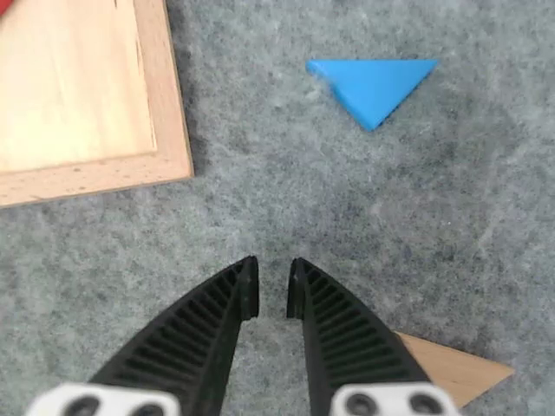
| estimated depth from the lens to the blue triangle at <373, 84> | 0.144 meters |
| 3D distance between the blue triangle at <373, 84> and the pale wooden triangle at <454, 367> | 0.111 meters |
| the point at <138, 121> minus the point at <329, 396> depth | 0.058 meters |
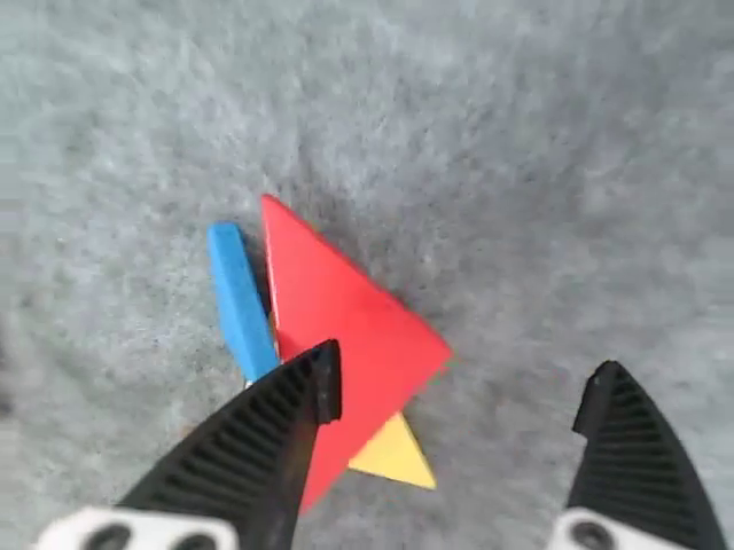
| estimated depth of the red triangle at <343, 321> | 0.153 meters |
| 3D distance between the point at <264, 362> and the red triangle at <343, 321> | 0.026 meters |
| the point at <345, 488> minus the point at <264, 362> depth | 0.038 meters |
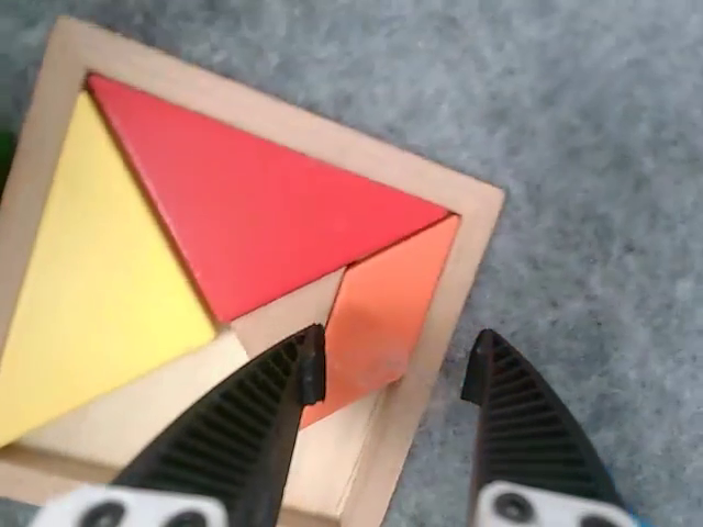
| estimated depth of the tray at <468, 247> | 0.139 meters |
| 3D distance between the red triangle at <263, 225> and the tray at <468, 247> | 0.057 meters |
